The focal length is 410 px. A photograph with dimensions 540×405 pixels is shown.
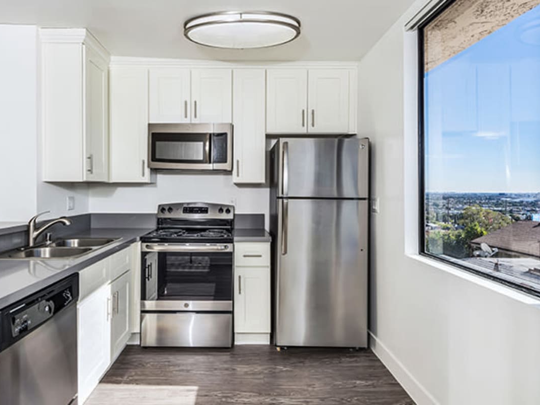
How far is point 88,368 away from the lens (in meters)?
2.31

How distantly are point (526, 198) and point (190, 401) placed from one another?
81.4 inches

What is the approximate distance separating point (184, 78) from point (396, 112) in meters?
1.84

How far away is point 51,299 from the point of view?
1.78 metres

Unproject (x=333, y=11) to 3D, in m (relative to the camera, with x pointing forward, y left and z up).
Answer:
(2.59, -0.40, 1.19)

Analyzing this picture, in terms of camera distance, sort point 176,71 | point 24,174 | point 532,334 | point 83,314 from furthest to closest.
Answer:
1. point 176,71
2. point 24,174
3. point 83,314
4. point 532,334

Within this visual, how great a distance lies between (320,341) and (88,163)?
2.22 m

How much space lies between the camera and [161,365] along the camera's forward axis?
2.93 m

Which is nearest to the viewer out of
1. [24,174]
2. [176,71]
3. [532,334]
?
[532,334]

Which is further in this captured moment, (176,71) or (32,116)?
(176,71)

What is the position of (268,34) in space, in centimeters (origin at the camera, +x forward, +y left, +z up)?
(266, 1, 108)

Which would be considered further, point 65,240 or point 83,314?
point 65,240

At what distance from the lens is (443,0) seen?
85.4 inches

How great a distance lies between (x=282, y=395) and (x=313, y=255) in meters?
1.03

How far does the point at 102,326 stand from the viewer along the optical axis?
100 inches

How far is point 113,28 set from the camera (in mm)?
2901

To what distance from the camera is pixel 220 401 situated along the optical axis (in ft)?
8.02

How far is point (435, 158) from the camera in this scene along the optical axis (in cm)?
237

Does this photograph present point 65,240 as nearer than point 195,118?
Yes

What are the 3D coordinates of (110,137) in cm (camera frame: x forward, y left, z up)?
(355, 138, 56)

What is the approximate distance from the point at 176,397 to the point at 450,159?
2086 millimetres

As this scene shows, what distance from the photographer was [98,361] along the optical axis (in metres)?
2.50

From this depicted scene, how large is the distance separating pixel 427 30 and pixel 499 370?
1899mm
